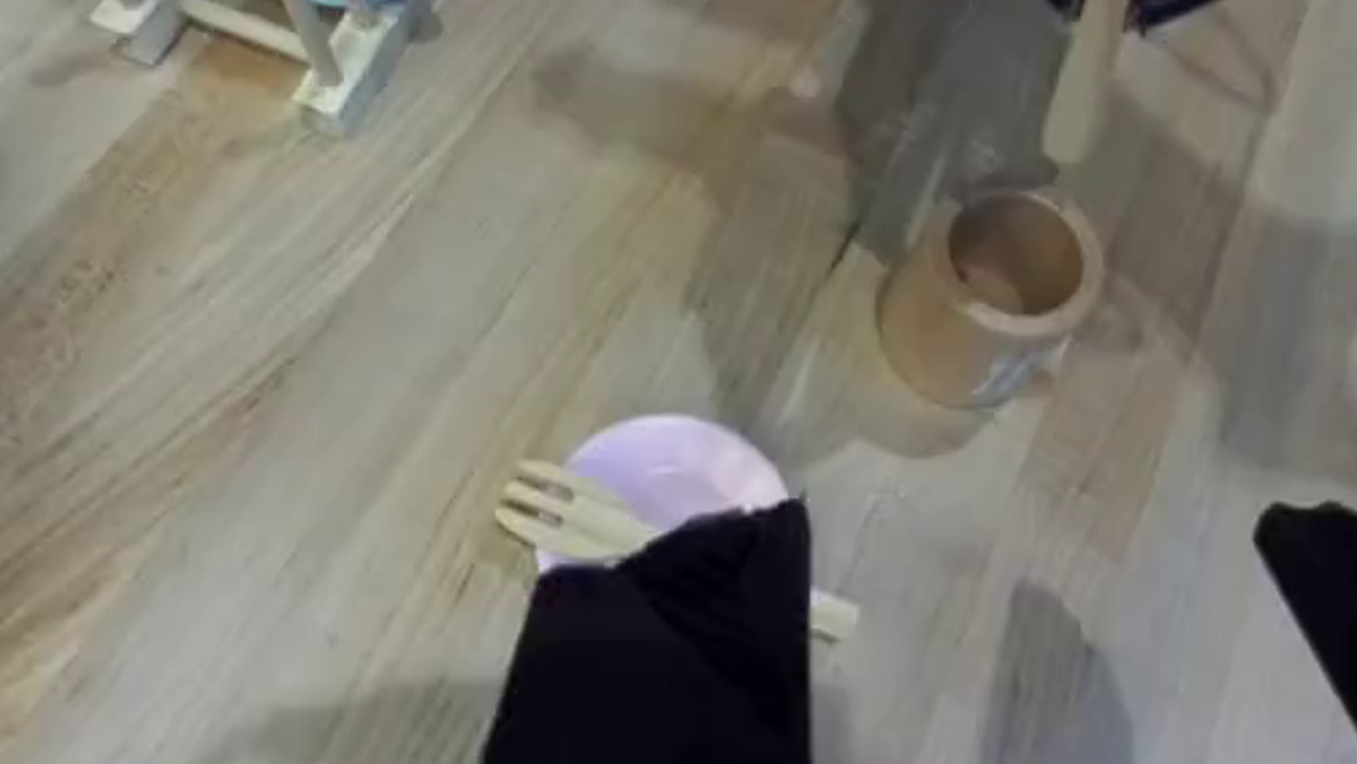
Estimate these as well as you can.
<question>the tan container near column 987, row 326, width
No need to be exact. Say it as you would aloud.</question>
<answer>two inches</answer>
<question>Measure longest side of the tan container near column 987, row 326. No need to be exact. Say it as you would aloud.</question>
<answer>three inches</answer>
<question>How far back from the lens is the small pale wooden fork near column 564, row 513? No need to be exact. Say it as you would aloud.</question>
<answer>eleven inches</answer>
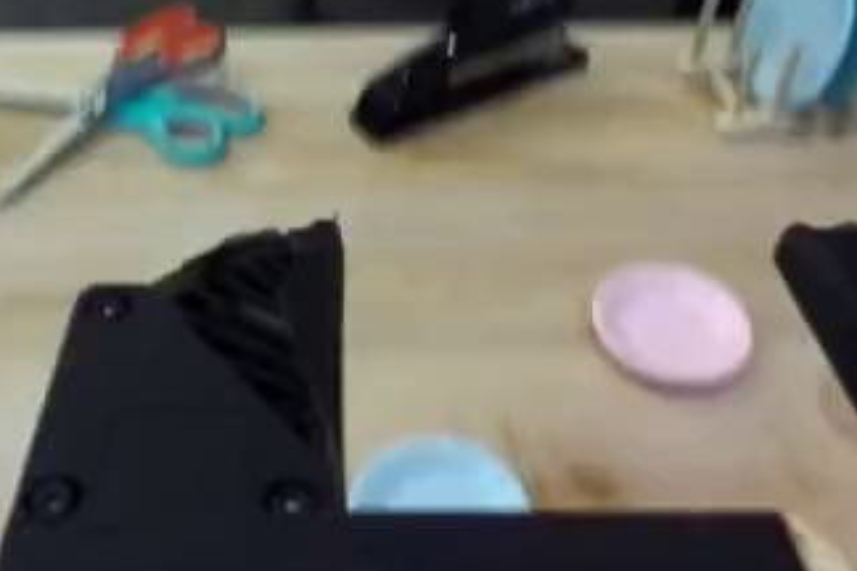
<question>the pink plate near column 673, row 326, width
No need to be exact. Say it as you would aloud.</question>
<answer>three inches</answer>
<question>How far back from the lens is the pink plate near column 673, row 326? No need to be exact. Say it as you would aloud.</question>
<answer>twenty inches</answer>
